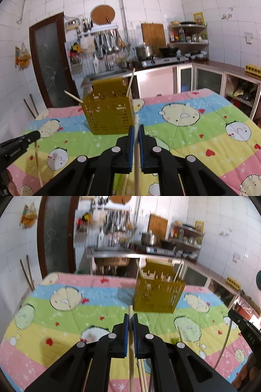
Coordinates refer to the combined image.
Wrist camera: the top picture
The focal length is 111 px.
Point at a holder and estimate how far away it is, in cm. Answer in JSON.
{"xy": [108, 114], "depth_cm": 31.9}
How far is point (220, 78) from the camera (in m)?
1.073
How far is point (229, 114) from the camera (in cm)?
29.3
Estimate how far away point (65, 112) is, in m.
0.517
